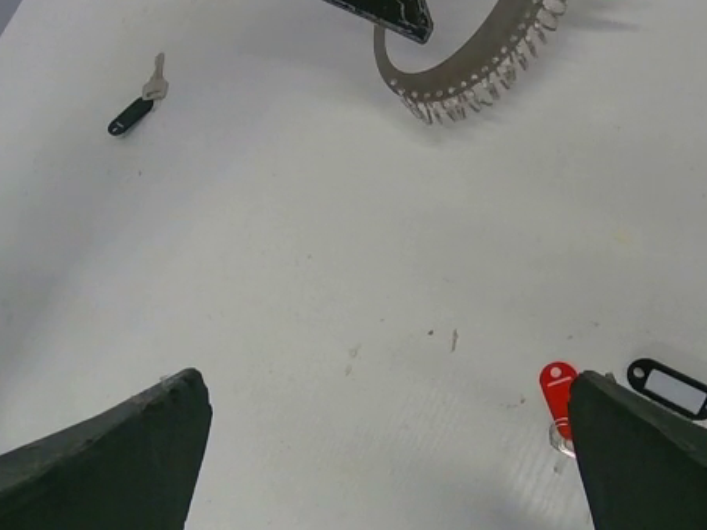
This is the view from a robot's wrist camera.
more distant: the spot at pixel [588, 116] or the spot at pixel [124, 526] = The spot at pixel [588, 116].
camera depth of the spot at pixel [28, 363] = 51 cm.
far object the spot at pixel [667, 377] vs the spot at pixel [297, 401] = The spot at pixel [297, 401].
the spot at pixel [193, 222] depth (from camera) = 50 cm.
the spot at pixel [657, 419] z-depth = 10 cm.
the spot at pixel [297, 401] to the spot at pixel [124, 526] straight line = 31 cm.
